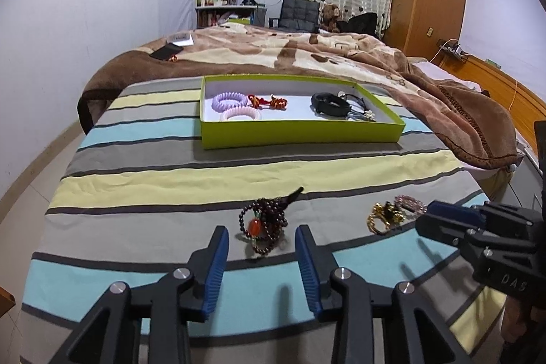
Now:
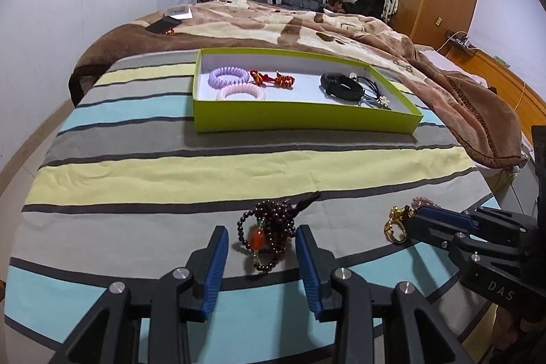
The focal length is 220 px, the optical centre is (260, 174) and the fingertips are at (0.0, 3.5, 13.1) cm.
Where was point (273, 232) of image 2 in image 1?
[268, 223]
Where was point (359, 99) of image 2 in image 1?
[346, 114]
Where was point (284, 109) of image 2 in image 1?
[277, 127]
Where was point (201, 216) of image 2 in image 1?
[209, 213]
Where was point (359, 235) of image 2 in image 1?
[344, 226]
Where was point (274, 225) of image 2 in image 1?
[268, 215]
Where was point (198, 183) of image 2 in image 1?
[205, 188]
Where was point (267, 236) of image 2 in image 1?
[263, 225]
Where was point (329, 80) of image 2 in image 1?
[318, 100]
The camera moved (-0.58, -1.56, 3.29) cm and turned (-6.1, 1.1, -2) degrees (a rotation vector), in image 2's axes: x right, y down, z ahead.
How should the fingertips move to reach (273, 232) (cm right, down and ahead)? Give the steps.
Match in image 1: (268, 223)
Lens distortion: small
Corrected for the turn = (268, 223) rotated by (6.1, -1.1, 2) degrees = (262, 199)
Disparity in y = 199 - 232 = -33 px
Pixels from centre = 199 - 174 = 25 px
Depth = (focal length · move down - pixels from centre · move ahead) / disparity = (220 · (-1.56) - 25 · 3.29) / (-33) = (-343.2 - 82.25) / (-33) = -425.45 / (-33) = 12.9 cm
Right of the camera = (x - centre x) · depth / focal length = (273 - 260) · 12.9 / 220 = 0.8 cm
Down from the camera = (y - centre y) · depth / focal length = (232 - 174) · 12.9 / 220 = 3.4 cm
From the fingertips = (right, down, depth) - fingertips = (0.8, 3.4, 12.9) - (0.0, 3.5, 13.1) = (0.8, -0.1, -0.2) cm
Between the fingers? yes
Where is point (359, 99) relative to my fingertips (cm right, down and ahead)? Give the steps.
Match in image 1: (346, 114)
Lens distortion: too large to triangulate
Depth by eye ≈ 26.7 cm
Right of the camera ≈ 13.5 cm
Down from the camera ≈ -10.3 cm
From the fingertips = (right, down, depth) - fingertips = (13.5, -10.3, 26.7) - (0.0, 3.5, 13.1) = (13.5, -13.8, 13.6) cm
Between the fingers? no
